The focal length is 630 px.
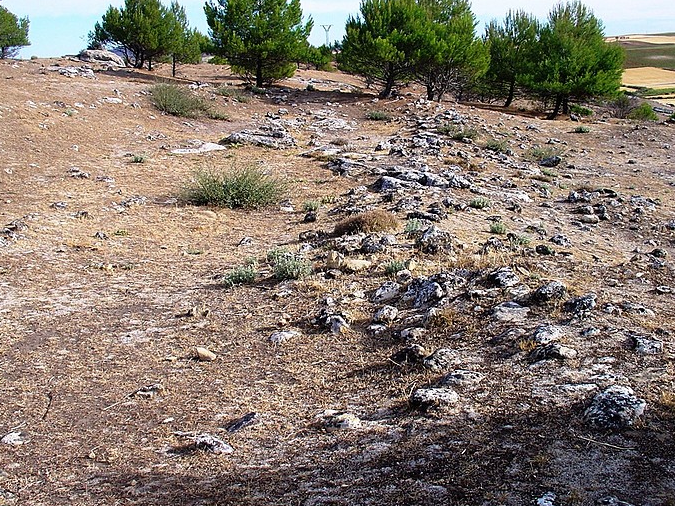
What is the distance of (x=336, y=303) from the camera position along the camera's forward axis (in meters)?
6.05

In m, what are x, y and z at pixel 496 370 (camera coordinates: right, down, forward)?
(1.11, 0.82, 4.38)

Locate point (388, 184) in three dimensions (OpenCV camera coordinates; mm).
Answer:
(914, -1226, 11249)

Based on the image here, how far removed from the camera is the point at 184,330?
5.79 metres

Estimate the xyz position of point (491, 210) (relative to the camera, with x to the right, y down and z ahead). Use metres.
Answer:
(2.43, -0.67, 9.85)

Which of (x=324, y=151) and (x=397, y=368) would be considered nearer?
(x=397, y=368)

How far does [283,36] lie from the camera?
27521 millimetres

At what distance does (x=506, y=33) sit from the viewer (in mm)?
32612

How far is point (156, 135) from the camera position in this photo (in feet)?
54.0

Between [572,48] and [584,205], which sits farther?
[572,48]

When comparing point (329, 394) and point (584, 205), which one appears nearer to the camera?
point (329, 394)

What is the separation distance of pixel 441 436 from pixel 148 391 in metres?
2.25

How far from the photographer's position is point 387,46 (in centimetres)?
2577

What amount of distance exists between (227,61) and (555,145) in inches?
629

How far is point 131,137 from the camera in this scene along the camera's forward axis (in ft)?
52.0

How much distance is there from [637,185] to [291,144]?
8453mm

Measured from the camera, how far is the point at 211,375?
4.94 meters

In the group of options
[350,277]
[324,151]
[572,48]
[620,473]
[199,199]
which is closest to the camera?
[620,473]

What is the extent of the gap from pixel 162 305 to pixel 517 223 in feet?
17.3

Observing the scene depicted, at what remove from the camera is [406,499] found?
9.79 ft

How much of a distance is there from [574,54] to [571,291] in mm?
24752

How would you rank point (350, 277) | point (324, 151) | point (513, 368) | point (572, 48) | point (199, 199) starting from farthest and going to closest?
point (572, 48)
point (324, 151)
point (199, 199)
point (350, 277)
point (513, 368)

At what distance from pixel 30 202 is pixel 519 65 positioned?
2563 centimetres
